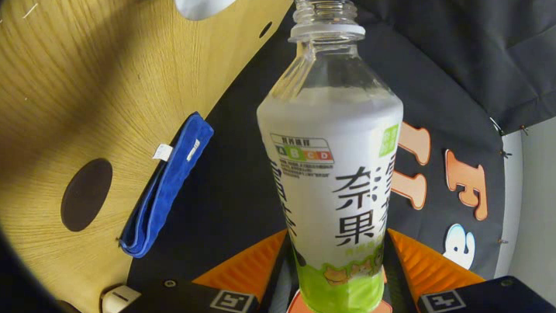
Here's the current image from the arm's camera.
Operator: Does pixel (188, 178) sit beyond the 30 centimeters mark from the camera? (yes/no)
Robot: yes
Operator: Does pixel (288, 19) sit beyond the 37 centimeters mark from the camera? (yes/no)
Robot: yes
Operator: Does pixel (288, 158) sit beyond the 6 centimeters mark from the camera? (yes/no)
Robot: yes
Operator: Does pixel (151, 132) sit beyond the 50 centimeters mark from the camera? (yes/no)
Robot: no
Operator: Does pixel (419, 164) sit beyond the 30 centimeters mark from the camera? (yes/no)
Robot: yes
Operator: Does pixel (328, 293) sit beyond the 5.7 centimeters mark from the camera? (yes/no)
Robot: yes
